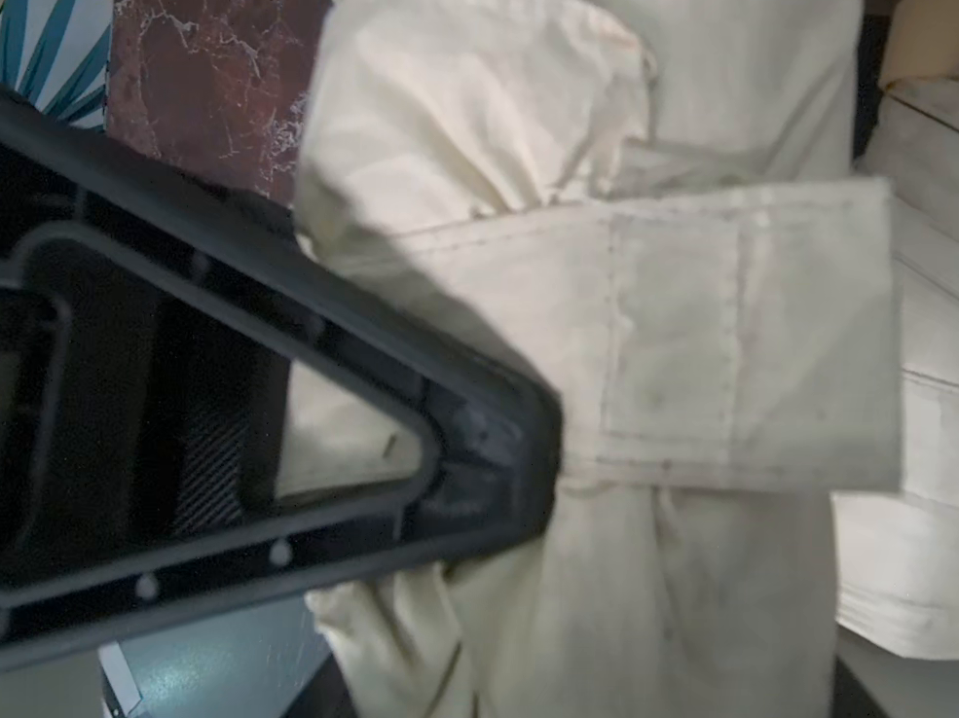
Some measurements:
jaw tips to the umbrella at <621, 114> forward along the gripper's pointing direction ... 0.008 m
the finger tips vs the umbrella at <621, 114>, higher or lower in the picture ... lower
